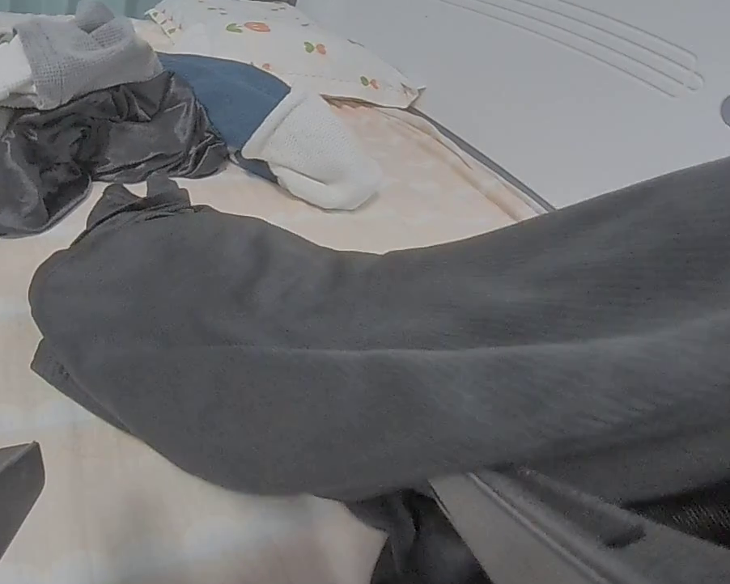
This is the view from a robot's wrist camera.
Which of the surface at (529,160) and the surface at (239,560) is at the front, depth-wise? surface at (239,560)
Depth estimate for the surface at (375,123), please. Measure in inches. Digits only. 29.0
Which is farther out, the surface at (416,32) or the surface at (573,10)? surface at (416,32)
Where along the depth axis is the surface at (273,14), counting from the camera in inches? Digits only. 36.6
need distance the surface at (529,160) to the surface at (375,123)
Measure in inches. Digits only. 10.7
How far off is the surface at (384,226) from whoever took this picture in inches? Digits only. 17.4
